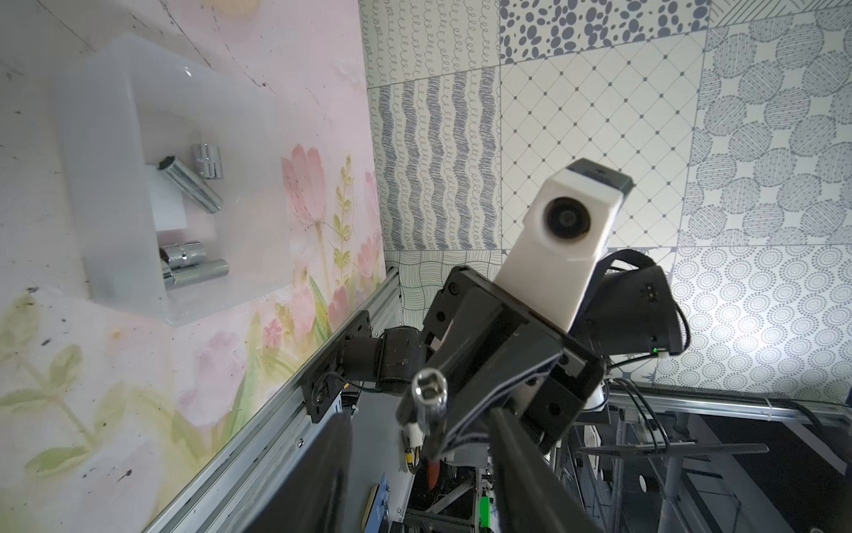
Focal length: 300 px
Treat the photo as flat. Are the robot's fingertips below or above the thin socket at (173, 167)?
Below.
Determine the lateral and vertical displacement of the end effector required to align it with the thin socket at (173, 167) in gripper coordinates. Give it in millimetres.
Left 183 mm, up 45 mm.
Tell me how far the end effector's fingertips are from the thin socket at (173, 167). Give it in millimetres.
Approximately 251 mm.
